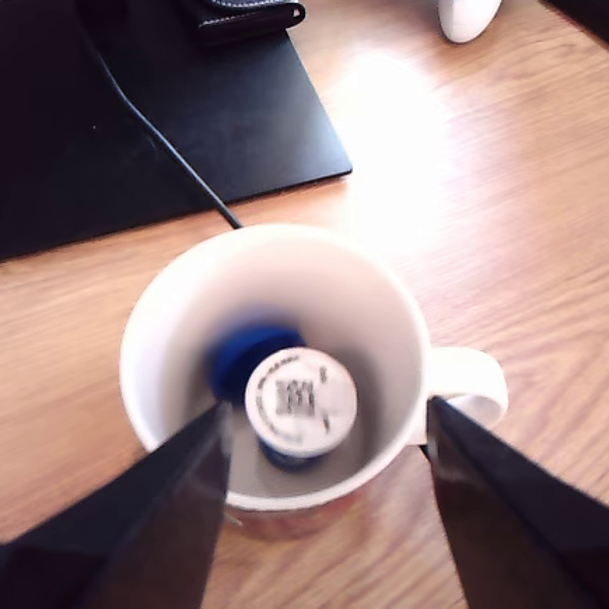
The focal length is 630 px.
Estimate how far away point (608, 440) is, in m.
0.245
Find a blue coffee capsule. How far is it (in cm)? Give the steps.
Pixel: (238, 353)
Edge pixels: (213, 390), (280, 326)
Size in the image = sqrt((280 - 213)^2 + (390 - 326)^2) = 93 px
Actual size ≈ 3.1 cm
Depth = focal length * actual size / size in the image = 630 * 3.1 / 93 = 21.0 cm
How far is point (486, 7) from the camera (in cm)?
35.5
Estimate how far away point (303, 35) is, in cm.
37.6
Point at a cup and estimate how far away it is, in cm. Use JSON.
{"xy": [304, 279], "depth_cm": 20.2}
